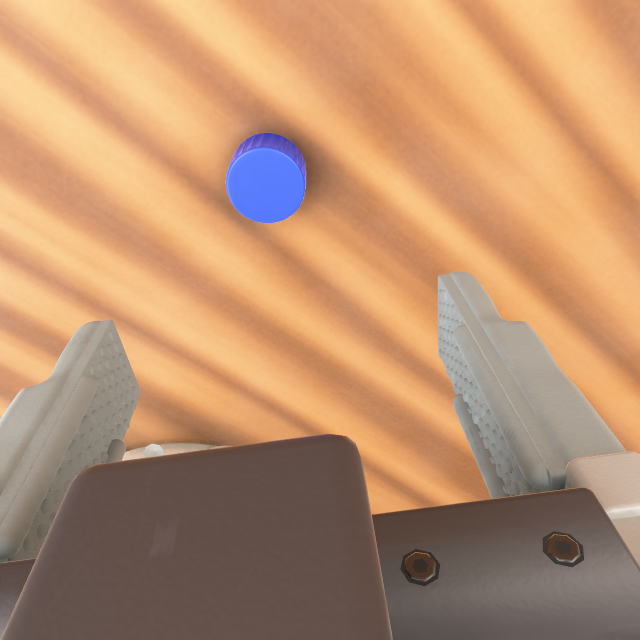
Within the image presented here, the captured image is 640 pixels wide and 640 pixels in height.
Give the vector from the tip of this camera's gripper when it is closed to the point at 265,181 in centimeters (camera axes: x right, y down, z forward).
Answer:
(-0.8, -5.3, 2.4)

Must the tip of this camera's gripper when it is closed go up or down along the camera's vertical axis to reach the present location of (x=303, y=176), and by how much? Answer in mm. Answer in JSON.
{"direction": "up", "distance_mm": 55}

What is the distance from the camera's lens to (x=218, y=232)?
21.2cm

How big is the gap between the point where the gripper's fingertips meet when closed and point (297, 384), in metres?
0.11

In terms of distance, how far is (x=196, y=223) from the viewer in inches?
8.25

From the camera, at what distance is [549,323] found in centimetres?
24.0

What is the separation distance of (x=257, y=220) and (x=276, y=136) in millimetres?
31

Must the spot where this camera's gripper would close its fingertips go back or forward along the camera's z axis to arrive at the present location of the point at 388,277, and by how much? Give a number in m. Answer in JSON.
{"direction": "forward", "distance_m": 0.067}

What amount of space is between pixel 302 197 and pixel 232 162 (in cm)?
2.7

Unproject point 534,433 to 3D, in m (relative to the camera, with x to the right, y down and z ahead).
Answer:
(0.039, 0.021, 0.094)

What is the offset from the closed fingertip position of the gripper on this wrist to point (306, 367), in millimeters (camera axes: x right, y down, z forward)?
(5, 18, 96)

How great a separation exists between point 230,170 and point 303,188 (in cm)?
2.6

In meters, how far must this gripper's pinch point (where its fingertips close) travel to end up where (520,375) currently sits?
0.07

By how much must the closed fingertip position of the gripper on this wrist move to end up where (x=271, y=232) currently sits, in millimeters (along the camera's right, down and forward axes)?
(-8, -41, 55)

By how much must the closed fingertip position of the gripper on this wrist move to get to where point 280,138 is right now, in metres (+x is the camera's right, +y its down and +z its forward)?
(-0.003, -0.070, 0.030)

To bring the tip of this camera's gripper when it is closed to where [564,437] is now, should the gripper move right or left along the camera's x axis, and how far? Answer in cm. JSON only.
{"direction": "right", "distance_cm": 5.5}

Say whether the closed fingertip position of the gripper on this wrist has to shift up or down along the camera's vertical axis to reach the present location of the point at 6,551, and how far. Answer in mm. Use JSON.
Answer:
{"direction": "down", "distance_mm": 35}

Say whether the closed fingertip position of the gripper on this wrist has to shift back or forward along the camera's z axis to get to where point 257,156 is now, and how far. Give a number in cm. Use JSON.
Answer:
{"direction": "forward", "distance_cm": 1.9}

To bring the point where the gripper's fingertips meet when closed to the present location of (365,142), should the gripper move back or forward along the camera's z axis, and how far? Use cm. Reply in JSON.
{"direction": "forward", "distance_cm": 3.4}

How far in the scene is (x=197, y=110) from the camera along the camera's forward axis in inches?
7.28
